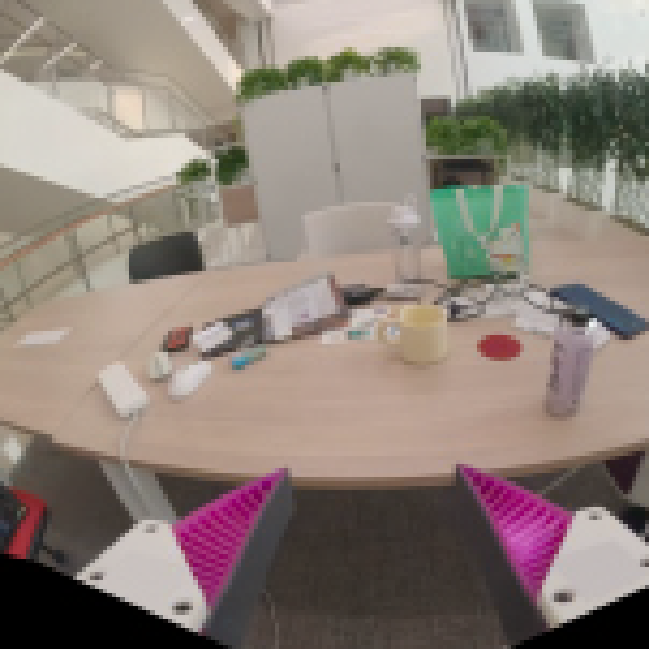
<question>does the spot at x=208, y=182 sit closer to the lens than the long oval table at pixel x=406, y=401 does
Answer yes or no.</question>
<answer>no</answer>
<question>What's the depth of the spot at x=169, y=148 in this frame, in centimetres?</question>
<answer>501.3 cm</answer>
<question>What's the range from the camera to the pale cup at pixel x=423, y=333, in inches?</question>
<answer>26.1 in</answer>
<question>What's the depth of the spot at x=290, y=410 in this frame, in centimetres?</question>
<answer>63.6 cm</answer>
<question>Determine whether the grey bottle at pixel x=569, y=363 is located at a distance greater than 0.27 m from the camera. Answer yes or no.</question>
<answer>yes</answer>
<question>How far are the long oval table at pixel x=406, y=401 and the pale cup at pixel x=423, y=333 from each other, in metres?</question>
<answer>0.136 m</answer>
